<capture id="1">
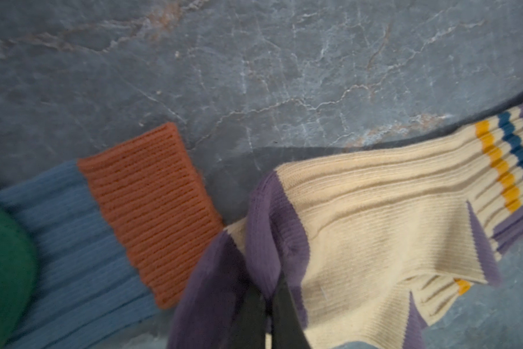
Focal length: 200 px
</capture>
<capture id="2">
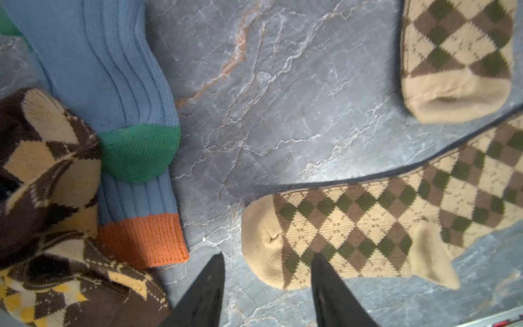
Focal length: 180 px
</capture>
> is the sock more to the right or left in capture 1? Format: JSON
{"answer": "left"}
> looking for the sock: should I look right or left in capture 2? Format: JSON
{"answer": "right"}
